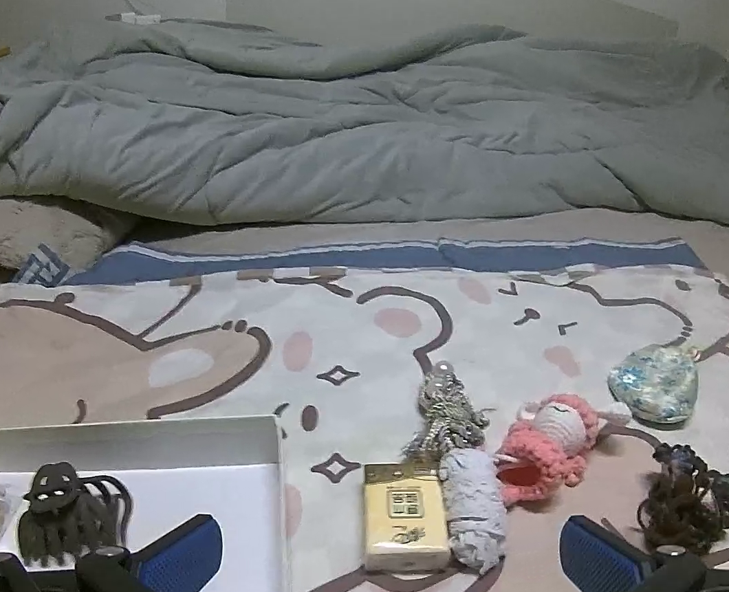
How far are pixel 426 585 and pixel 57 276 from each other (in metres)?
0.56

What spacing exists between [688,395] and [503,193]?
443 mm

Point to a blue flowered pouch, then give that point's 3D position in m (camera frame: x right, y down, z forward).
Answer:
[654,379], at (0.271, 0.068, 0.422)

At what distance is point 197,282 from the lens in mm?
553

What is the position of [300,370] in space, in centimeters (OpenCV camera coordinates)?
(-5.8, 6.6, 46.0)

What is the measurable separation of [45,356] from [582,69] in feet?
3.54

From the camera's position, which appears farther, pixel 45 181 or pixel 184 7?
pixel 184 7

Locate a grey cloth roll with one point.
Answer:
[475,507]

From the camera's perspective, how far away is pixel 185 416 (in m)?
0.42

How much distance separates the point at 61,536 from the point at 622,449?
0.45 m

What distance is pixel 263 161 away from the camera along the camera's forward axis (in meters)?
0.71

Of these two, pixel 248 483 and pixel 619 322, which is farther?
pixel 619 322

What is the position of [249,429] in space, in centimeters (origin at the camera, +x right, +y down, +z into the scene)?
(-8.5, 9.5, 35.9)

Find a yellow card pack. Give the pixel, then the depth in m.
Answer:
(403,517), 0.305 m

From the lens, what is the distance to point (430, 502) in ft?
1.03

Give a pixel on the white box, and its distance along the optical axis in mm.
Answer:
(117,431), 349 mm

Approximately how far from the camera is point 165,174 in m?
0.65

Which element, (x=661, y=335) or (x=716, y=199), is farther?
(x=716, y=199)

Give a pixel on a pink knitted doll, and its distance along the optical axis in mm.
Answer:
(551, 445), 329 mm

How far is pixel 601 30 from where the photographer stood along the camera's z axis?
109.9 cm

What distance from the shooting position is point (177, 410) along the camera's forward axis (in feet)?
1.39

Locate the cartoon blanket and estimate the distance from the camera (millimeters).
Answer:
(227, 352), 478 millimeters

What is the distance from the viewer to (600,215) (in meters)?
0.79
